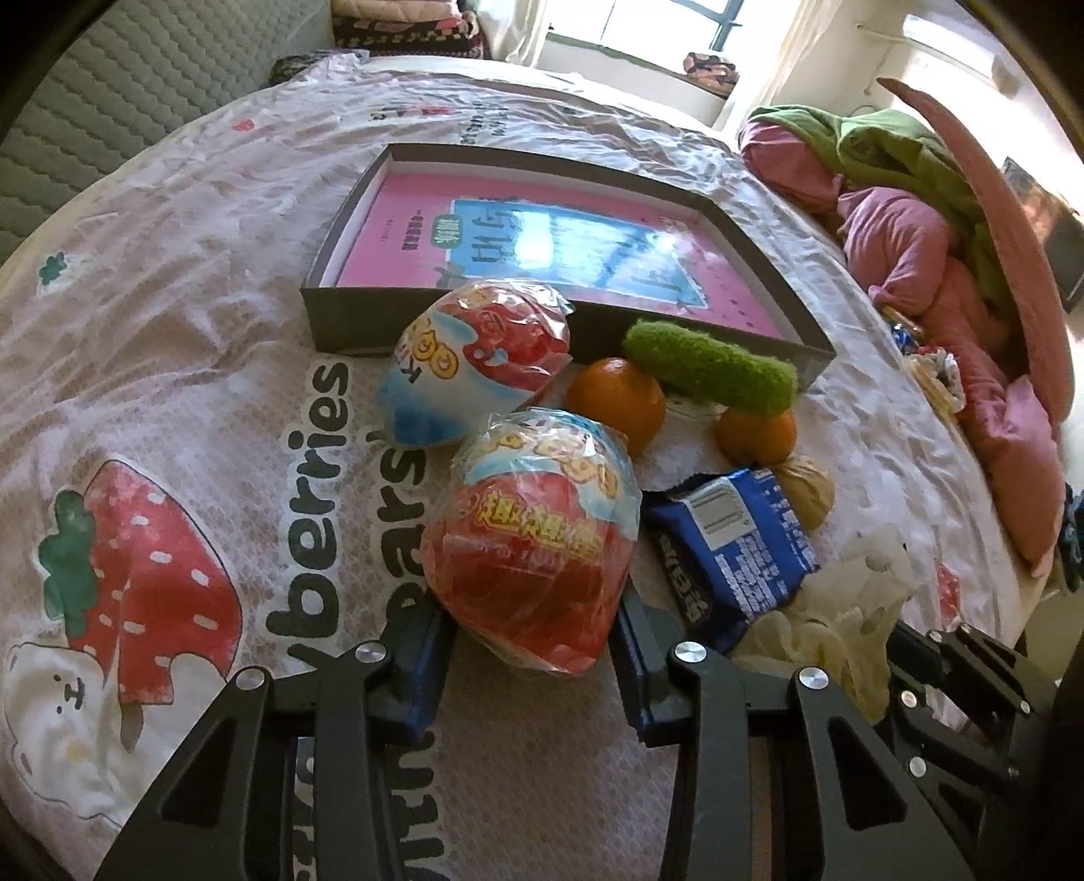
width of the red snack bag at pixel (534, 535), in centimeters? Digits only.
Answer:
4.8
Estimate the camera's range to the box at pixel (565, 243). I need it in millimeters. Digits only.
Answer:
253
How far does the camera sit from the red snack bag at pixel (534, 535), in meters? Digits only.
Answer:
0.087
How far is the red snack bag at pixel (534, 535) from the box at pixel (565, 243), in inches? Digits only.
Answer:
9.2
